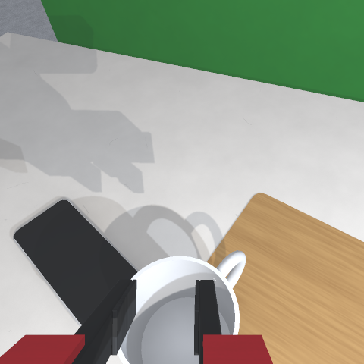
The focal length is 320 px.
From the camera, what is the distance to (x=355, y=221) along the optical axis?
34.2cm

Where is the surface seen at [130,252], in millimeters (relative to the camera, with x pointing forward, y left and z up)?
(346, 54, -75)

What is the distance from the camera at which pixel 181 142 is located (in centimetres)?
44.2

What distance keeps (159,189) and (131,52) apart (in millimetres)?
475

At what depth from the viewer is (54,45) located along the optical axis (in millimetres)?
634

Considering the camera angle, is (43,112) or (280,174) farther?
(43,112)

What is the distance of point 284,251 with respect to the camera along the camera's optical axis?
328 mm

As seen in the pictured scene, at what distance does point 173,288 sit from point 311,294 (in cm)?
13.3

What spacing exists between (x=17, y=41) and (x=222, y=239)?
1.932 feet

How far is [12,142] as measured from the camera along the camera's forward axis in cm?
47.0

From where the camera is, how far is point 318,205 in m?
0.359

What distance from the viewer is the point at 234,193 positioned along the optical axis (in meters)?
0.380

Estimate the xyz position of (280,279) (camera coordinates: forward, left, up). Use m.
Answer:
(0.310, -0.098, -0.097)

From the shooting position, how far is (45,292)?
328mm

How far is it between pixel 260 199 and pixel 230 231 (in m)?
0.055
